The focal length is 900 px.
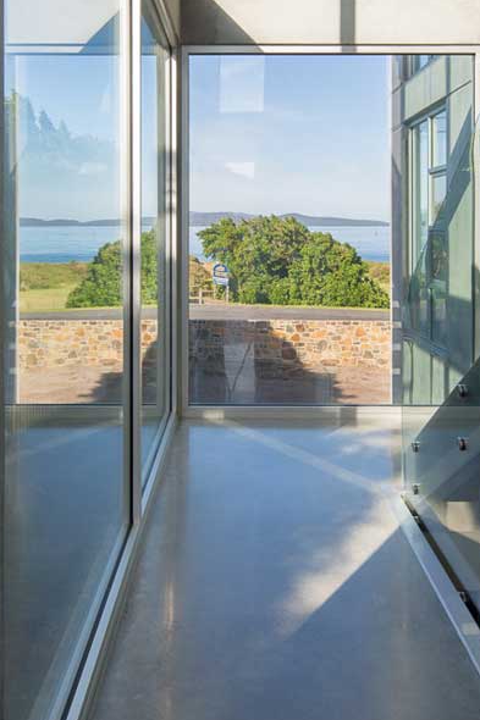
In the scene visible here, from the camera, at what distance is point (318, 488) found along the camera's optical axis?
4673 millimetres

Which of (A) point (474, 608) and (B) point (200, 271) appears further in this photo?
(B) point (200, 271)

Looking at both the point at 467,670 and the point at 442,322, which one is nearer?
the point at 467,670

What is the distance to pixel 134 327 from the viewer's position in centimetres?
356

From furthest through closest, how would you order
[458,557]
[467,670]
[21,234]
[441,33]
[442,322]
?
[441,33]
[442,322]
[458,557]
[467,670]
[21,234]

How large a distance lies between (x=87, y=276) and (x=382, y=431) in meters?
3.76

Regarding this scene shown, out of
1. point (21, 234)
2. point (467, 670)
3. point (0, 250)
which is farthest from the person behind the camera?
point (467, 670)

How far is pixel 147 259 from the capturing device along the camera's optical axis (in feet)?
15.0

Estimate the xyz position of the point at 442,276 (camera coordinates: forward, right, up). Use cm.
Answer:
(402, 92, 38)

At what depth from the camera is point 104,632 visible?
112 inches

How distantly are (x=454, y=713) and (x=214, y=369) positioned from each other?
3975 mm

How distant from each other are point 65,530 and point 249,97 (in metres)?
4.26

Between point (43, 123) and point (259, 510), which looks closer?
point (43, 123)

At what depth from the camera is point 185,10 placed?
580 cm

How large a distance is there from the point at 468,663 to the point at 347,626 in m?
0.43

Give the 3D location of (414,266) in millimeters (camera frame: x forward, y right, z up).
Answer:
(4604, 904, 486)

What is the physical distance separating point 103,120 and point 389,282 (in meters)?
3.70

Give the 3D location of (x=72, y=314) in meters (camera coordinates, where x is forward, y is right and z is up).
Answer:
(2.49, -0.45, 0.13)

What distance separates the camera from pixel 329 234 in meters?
6.22

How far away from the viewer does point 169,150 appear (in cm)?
574

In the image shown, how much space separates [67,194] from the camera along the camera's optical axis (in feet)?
7.80

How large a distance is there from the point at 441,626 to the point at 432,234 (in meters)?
1.80

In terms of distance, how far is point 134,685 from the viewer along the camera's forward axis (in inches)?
107
